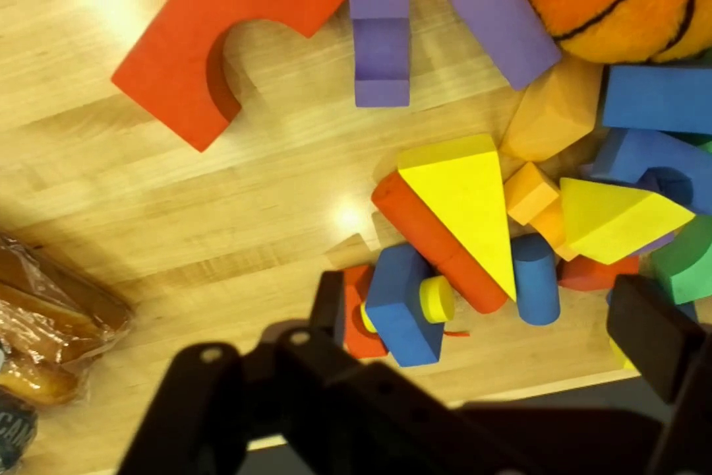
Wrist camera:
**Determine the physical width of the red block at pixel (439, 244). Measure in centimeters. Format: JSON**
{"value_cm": 3.1}

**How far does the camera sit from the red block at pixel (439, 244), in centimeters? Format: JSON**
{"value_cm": 39.7}

